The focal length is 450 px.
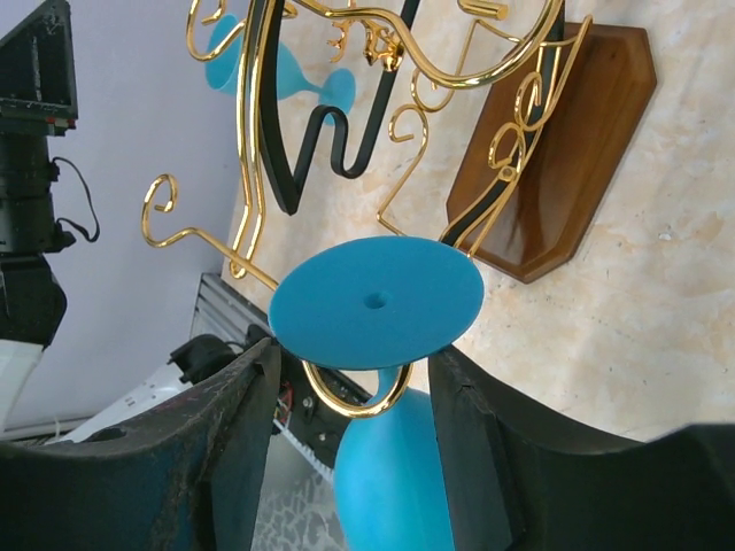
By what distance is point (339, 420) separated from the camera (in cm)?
57.1

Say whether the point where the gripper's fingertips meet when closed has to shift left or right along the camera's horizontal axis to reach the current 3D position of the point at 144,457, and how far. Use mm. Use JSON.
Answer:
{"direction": "left", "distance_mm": 24}

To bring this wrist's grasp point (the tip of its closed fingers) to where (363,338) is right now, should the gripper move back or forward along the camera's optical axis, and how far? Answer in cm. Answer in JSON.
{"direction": "back", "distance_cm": 2.6}

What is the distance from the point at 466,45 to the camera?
454 mm

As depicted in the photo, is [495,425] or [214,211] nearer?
[495,425]

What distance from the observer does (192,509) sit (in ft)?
0.230

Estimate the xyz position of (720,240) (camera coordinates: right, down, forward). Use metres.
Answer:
(0.243, -0.027, 0.306)

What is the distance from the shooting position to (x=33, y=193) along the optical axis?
38.8 centimetres

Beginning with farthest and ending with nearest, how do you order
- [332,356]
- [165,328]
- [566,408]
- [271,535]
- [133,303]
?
[165,328], [133,303], [271,535], [566,408], [332,356]

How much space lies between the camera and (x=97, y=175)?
2.304ft

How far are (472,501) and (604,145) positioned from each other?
340 mm

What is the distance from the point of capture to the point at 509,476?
7.2 cm

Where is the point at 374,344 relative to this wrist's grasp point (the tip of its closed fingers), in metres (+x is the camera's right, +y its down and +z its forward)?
(0.006, -0.003, -0.028)

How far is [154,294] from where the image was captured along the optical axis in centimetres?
82.8

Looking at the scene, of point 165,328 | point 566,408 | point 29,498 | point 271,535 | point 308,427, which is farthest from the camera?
point 165,328

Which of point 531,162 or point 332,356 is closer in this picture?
point 332,356

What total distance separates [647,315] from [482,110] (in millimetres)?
234

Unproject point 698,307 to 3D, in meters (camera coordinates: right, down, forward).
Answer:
(0.234, 0.020, 0.314)

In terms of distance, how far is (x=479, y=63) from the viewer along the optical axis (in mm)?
446

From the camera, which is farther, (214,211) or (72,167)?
(214,211)

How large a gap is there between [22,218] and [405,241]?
1.289 ft

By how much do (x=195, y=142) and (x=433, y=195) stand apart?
0.501m

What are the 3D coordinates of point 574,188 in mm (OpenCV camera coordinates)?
(169, -74, 364)

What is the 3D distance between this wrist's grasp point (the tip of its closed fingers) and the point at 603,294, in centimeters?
28.5

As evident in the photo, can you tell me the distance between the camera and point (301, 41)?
667 millimetres

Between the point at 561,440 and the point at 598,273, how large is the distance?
0.336 m

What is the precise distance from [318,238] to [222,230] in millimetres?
331
